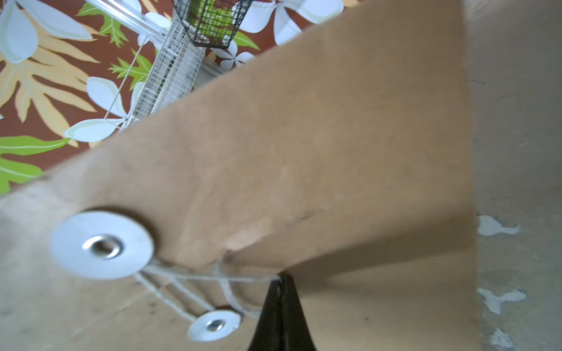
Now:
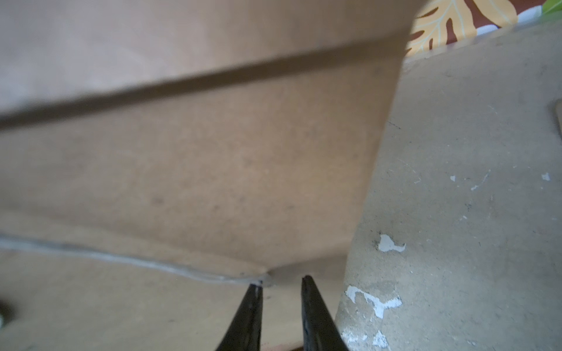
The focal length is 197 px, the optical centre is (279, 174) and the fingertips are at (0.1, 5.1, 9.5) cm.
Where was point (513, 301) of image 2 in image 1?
out of view
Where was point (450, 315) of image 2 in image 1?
out of view
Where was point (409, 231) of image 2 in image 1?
[522, 207]
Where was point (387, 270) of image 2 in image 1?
[497, 257]
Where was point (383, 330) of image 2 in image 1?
[503, 327]
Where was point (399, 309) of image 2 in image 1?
[523, 304]
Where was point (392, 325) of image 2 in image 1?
[517, 323]
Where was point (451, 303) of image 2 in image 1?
out of view
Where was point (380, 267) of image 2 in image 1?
[485, 255]
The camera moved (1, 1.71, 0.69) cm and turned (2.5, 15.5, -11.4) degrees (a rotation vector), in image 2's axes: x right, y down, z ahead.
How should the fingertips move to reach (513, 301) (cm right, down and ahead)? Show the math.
Same point in image 1: out of view, so can't triangulate
Depth ~ 17.6 cm
Right of the camera ~ 21.0 cm
Down from the camera ~ 10.6 cm
From the fingertips = (right, down, depth) - fingertips = (21.0, 10.6, 17.6) - (0.1, 5.1, 9.5) = (20.9, 5.5, 8.1) cm
Would the fingertips close on that exact spot? no
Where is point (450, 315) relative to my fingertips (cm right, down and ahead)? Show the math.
Same point in image 1: out of view, so can't triangulate
Depth ~ 19.4 cm
Right of the camera ~ 16.9 cm
Down from the camera ~ 13.0 cm
From the fingertips = (right, down, depth) - fingertips = (16.9, 13.0, 19.4) - (0.1, 5.1, 9.5) = (16.8, 7.9, 9.9) cm
Would the fingertips close on that exact spot? no
